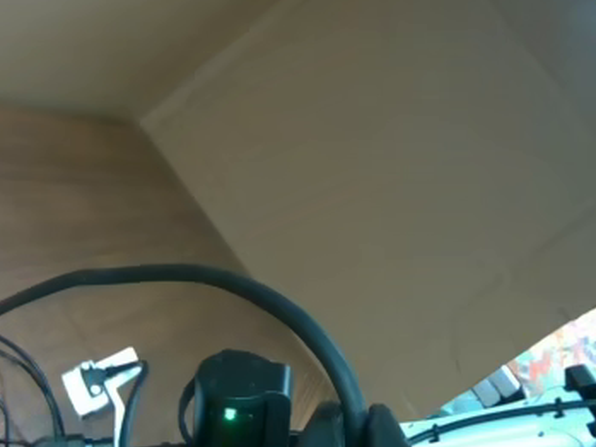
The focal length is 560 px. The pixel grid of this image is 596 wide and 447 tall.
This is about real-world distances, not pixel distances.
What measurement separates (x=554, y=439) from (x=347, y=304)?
652mm

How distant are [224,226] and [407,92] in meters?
0.420

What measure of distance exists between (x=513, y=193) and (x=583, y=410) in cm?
58.5

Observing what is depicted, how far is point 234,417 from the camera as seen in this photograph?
0.374 meters

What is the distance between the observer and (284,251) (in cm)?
104.8

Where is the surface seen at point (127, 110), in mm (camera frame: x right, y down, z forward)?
(-298, -200, 1020)

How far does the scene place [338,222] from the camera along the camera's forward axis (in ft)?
3.320

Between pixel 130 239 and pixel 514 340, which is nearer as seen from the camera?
pixel 130 239

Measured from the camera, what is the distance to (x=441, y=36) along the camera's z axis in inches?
36.66

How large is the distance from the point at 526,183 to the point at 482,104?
0.508 ft

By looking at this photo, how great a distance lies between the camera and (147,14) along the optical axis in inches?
32.03

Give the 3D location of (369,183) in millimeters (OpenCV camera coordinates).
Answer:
(130, -72, 989)

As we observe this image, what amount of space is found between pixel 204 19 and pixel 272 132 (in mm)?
223

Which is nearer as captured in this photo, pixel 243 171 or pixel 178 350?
pixel 178 350

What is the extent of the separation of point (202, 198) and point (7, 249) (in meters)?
0.484

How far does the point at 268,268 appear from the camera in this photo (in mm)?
1061

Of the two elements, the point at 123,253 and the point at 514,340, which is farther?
the point at 514,340

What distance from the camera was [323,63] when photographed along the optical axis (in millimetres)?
991

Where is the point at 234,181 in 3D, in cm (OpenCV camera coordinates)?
(-11.5, -7.8, 106.0)

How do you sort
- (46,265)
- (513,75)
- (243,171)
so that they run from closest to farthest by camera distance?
(46,265) < (513,75) < (243,171)

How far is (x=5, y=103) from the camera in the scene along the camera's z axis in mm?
785

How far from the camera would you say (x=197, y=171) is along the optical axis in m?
1.078

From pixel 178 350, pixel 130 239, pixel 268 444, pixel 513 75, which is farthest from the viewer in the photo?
pixel 513 75
